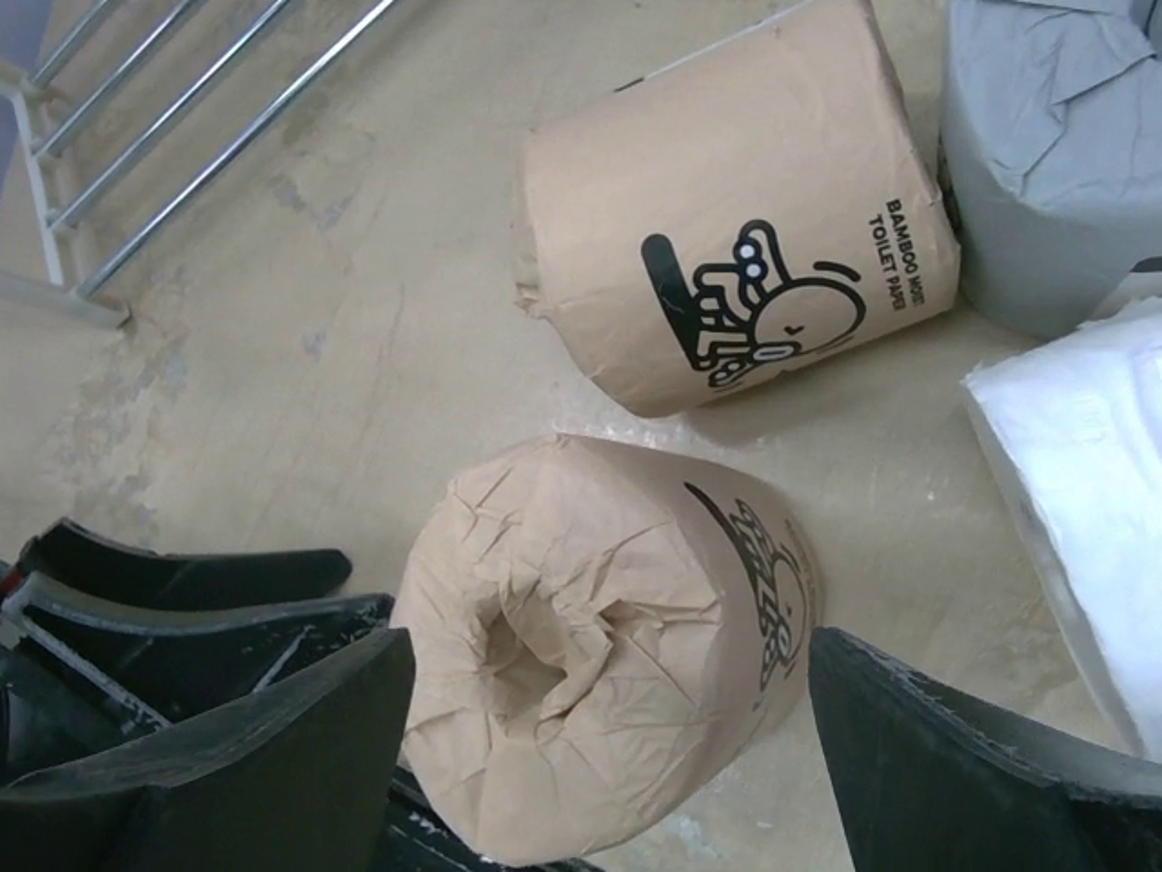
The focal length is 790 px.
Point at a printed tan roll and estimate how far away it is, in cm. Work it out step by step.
Pixel: (734, 222)
Opposite edges: (522, 295), (912, 142)
Size in pixels = √((912 - 522)² + (295 - 142)²) = 419 px
Actual size ≈ 12.4 cm
Depth = focal length · actual size / size in pixels = 790 · 12.4 / 419 = 23.4 cm
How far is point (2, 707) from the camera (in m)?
0.259
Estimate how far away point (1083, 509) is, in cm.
16.3
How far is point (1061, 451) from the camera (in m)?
0.169
